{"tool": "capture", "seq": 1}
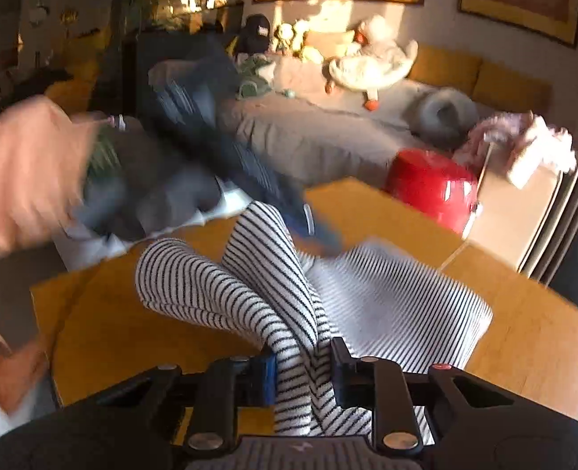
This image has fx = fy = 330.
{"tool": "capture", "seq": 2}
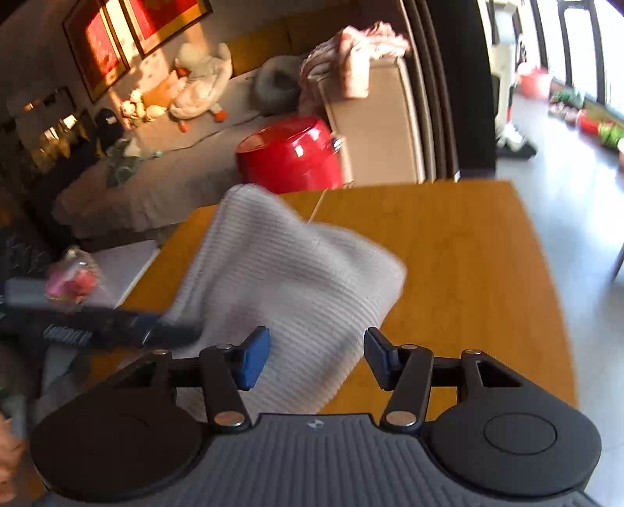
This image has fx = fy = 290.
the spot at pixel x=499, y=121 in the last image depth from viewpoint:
47.5 in.
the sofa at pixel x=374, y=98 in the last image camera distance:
26.8 in.
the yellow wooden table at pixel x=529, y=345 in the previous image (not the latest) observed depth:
12.5 in.
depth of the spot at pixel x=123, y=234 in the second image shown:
57.2 in.
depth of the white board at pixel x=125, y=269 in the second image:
27.8 in.
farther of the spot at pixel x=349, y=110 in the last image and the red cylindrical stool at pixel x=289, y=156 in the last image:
The spot at pixel x=349, y=110 in the last image.
